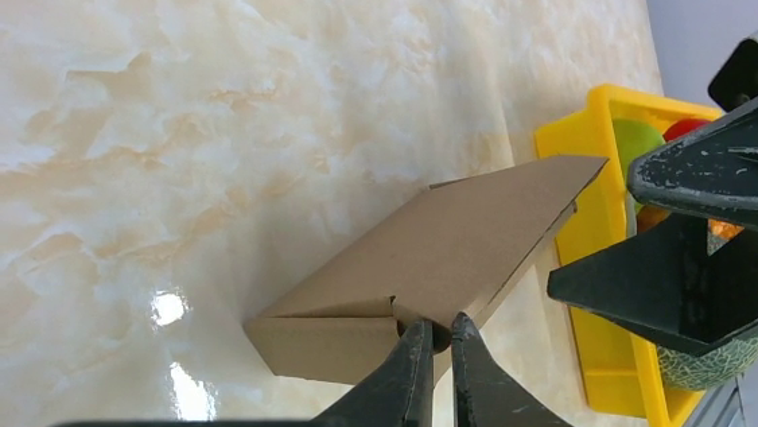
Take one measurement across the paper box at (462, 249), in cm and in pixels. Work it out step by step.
True size ≈ 15.2 cm
Edges: (294, 377), (586, 156)
Size in pixels = √((586 - 294)² + (377 - 156)²) = 366 px
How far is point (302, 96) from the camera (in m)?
0.24
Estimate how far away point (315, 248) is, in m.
0.23
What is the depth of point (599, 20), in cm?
52.9
